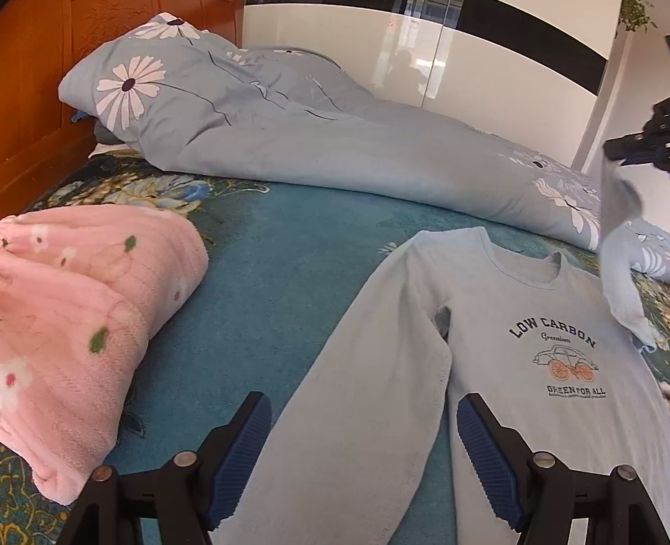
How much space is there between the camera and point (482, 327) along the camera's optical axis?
28.4cm

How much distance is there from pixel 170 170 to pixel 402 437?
1.786 feet

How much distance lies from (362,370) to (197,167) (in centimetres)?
44.7

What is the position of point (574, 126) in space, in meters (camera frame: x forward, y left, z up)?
(1.289, -1.359, 0.924)

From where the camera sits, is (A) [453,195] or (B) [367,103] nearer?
(A) [453,195]

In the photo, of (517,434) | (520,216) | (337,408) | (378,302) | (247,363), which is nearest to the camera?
(517,434)

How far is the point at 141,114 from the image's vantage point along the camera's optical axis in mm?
429

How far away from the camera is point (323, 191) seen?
488 mm

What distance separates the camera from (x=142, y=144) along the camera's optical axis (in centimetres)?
45.9

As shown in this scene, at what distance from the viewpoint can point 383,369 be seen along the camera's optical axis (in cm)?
23.2

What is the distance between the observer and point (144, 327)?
0.178 meters

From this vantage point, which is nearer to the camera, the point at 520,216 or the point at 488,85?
the point at 520,216

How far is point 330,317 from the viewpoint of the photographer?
277 mm

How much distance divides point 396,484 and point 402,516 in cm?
2.2

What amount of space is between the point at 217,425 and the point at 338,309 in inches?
5.86

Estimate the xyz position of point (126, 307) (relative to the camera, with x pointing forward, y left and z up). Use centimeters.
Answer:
(16.7, 13.4, -1.8)

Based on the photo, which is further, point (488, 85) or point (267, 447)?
point (488, 85)

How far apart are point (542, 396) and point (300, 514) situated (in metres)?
0.226

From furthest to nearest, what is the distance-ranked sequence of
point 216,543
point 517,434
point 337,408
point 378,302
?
1. point 378,302
2. point 337,408
3. point 216,543
4. point 517,434

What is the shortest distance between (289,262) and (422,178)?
0.277 metres

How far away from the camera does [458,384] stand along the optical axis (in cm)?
22.4

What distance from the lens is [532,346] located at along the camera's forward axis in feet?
0.884

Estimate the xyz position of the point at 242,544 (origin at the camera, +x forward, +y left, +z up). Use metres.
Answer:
(0.117, 0.055, -0.144)
